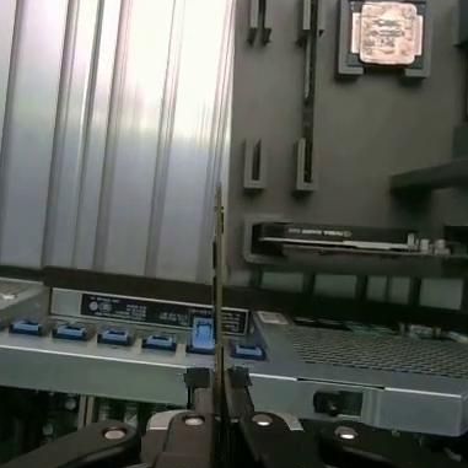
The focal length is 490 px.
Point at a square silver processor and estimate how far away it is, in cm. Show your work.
Position in the image: (387, 26)
Opposite edges: (353, 33), (421, 33)
Span in pixels = 421 − 353 = 68 px
Real span ≈ 4.8 cm
Distance = focal length × real span ÷ span in pixels = 490 × 4.8 ÷ 68 = 34.6 cm
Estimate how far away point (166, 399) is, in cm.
19.4
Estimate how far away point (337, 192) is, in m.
0.34
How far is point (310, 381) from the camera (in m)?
0.20
